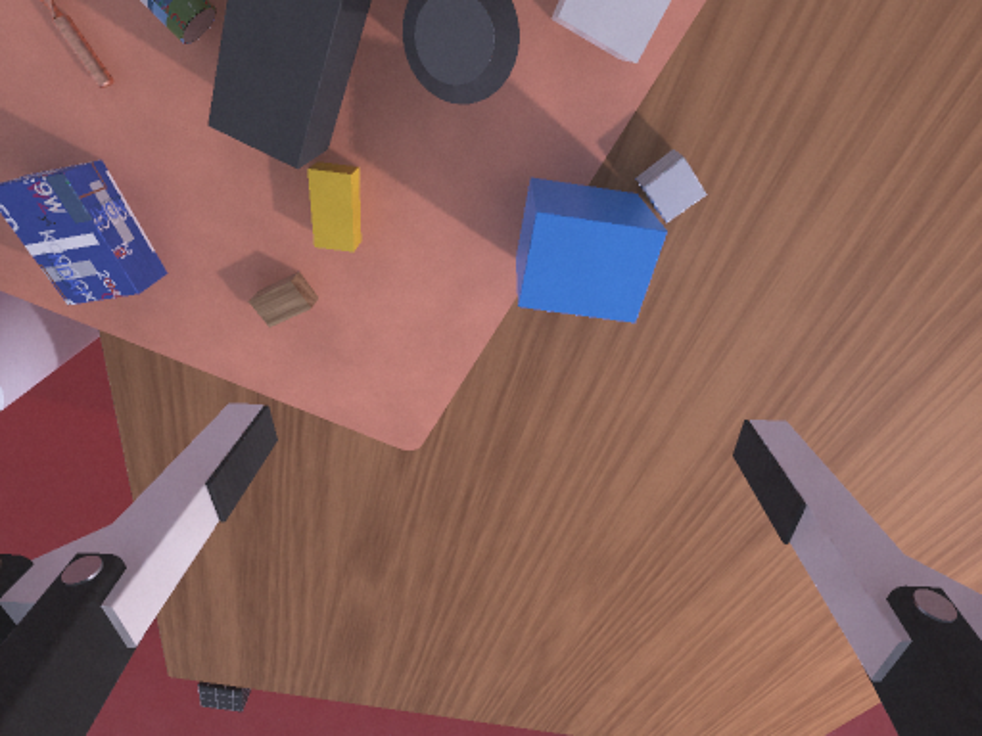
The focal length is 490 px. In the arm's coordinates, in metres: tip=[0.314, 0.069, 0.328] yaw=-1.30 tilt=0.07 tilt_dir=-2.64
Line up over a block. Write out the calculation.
Block: at (585, 250)
Where the gripper would land: (504, 168)
Offset right in the picture ≈ 0.046 m
Offset up in the picture ≈ -0.025 m
Picture right, in the arm's axes = (cos(yaw), sin(yaw)) = (cos(-1.30), sin(-1.30)) = (0.267, -0.964)
Picture up, in the arm's axes = (-sin(yaw), cos(yaw)) = (0.964, 0.267)
Move = offset right * picture right + offset up * picture up = 0.046 * (0.267, -0.964) + (-0.025) * (0.964, 0.267) = (-0.012, -0.051) m
New position = tip + move = (0.314, 0.069) + (-0.012, -0.051) = (0.302, 0.018) m
Distance to move = sqrt((-0.012)^2 + (-0.051)^2) = 0.052 m
Already lined up (within 0.02 m)? 0.052 >= 0.02, so no
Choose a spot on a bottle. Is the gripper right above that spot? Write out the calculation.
Bottle: at (461, 46)
Where the gripper would land: (504, 168)
Offset right in the picture ≈ -0.017 m
Offset up in the picture ≈ 0.068 m
Picture right, in the arm's axes = (cos(yaw), sin(yaw)) = (cos(-1.30), sin(-1.30)) = (0.267, -0.964)
Picture up, in the arm's axes = (-sin(yaw), cos(yaw)) = (0.964, 0.267)
Move = offset right * picture right + offset up * picture up = -0.017 * (0.267, -0.964) + 0.068 * (0.964, 0.267) = (0.061, 0.035) m
New position = tip + move = (0.314, 0.069) + (0.061, 0.035) = (0.375, 0.104) m
Distance to move = sqrt(0.061^2 + 0.035^2) = 0.070 m
Lined up (within 0.02 m)? 0.070 >= 0.02, so no
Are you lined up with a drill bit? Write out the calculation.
Drill bit: at (79, 46)
Where the gripper would land: (504, 168)
Offset right in the picture ≈ -0.240 m
Offset up in the picture ≈ 0.062 m
Picture right, in the arm's axes = (cos(yaw), sin(yaw)) = (cos(-1.30), sin(-1.30)) = (0.267, -0.964)
Picture up, in the arm's axes = (-sin(yaw), cos(yaw)) = (0.964, 0.267)
Move = offset right * picture right + offset up * picture up = -0.240 * (0.267, -0.964) + 0.062 * (0.964, 0.267) = (-0.004, 0.248) m
New position = tip + move = (0.314, 0.069) + (-0.004, 0.248) = (0.310, 0.317) m
Distance to move = sqrt((-0.004)^2 + 0.248^2) = 0.248 m
Lined up (within 0.02 m)? 0.248 >= 0.02, so no
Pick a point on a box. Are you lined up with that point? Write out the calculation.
Box: at (81, 232)
Where the gripper would land: (504, 168)
Offset right in the picture ≈ -0.265 m
Offset up in the picture ≈ -0.035 m
Picture right, in the arm's axes = (cos(yaw), sin(yaw)) = (cos(-1.30), sin(-1.30)) = (0.267, -0.964)
Picture up, in the arm's axes = (-sin(yaw), cos(yaw)) = (0.964, 0.267)
Move = offset right * picture right + offset up * picture up = -0.265 * (0.267, -0.964) + (-0.035) * (0.964, 0.267) = (-0.104, 0.246) m
New position = tip + move = (0.314, 0.069) + (-0.104, 0.246) = (0.210, 0.315) m
Distance to move = sqrt((-0.104)^2 + 0.246^2) = 0.267 m
Lined up (within 0.02 m)? 0.267 >= 0.02, so no
